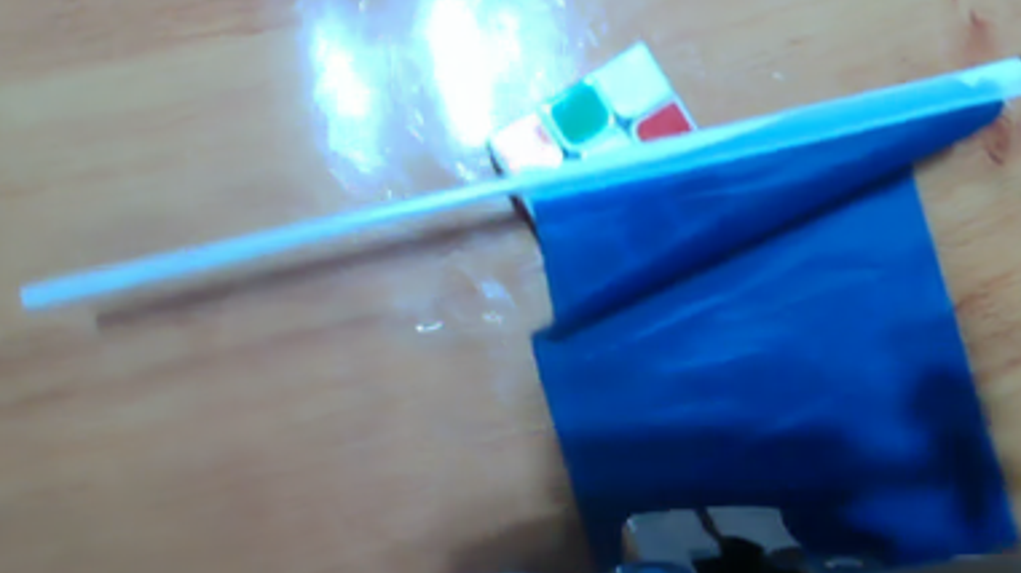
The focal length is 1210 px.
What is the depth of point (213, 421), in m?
0.41
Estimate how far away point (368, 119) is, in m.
0.41
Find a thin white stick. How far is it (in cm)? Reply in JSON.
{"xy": [998, 81], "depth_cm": 34.7}
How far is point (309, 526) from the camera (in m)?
0.41
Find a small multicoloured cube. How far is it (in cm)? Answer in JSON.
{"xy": [617, 108], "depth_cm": 35.4}
